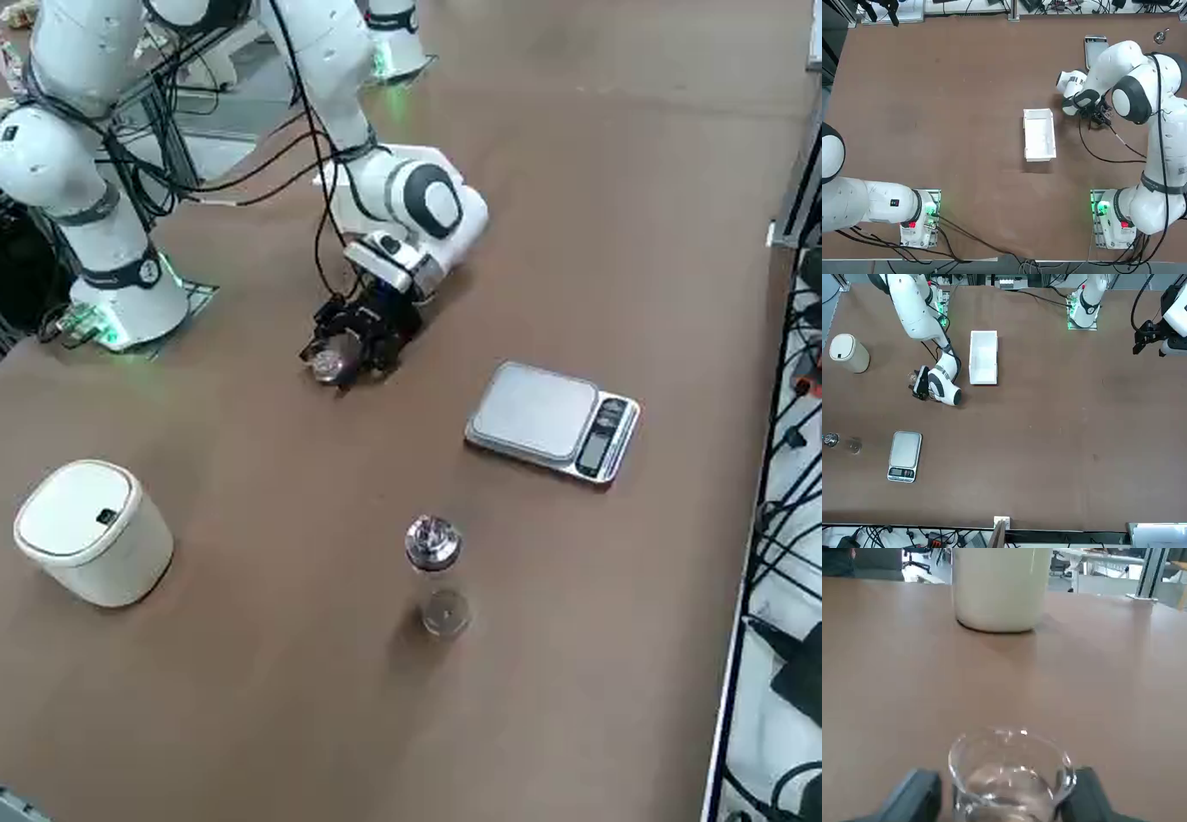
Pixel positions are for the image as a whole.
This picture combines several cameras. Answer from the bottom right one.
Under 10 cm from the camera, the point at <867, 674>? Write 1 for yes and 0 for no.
0
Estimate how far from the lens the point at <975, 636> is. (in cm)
43.7 cm.
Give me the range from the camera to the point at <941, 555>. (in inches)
250.0 in.
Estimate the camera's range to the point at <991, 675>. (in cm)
33.9 cm.
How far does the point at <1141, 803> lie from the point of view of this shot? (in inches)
7.8 in.
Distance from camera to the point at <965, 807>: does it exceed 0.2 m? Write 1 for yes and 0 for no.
0
